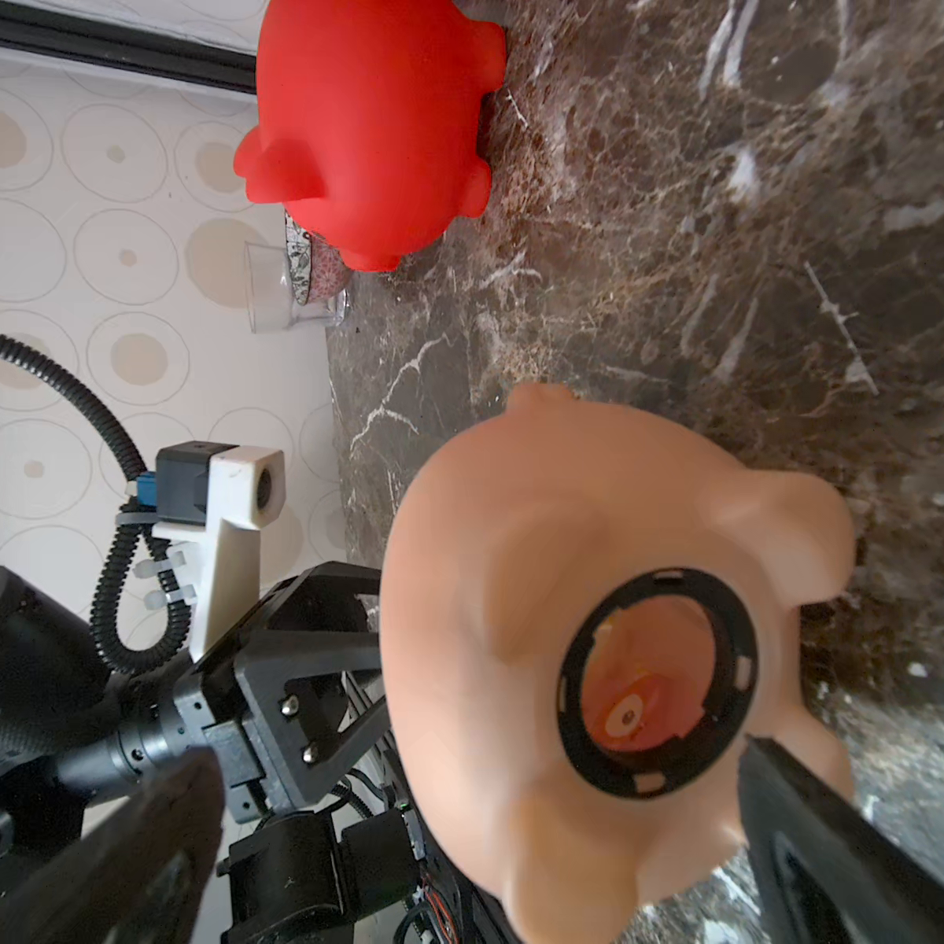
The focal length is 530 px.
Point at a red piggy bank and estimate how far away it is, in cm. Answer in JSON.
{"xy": [375, 73], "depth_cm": 21.5}
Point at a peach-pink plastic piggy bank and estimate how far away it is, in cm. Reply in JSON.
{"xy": [543, 640], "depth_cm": 9.1}
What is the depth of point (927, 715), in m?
0.12
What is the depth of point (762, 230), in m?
0.14
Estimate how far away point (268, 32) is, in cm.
22.1
